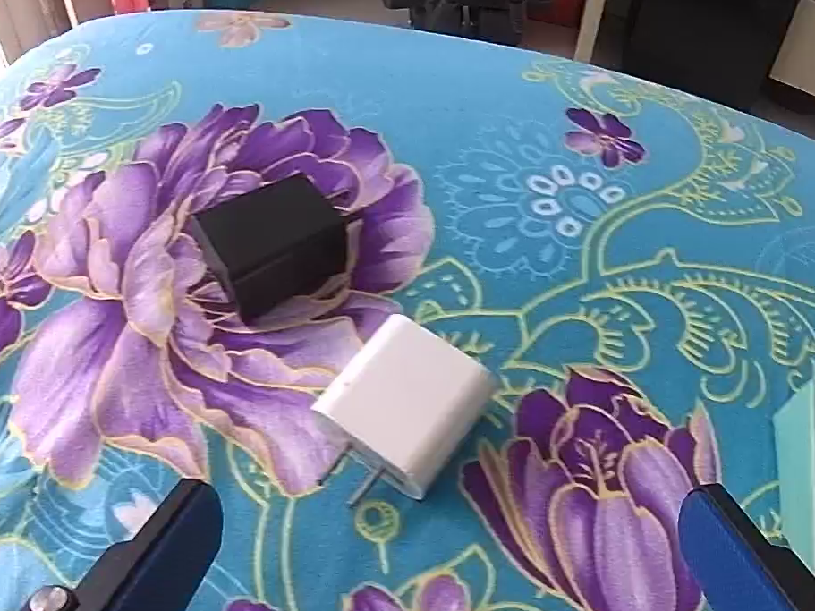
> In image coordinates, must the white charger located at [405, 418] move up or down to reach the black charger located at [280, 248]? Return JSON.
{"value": "up"}
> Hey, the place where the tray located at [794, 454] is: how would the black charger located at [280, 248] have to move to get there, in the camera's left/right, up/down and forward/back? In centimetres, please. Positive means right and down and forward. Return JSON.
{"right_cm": 18.1, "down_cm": 7.2, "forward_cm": -2.8}
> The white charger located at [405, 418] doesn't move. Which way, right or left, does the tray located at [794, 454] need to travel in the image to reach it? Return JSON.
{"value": "left"}
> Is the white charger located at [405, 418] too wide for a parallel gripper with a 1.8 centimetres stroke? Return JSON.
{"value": true}
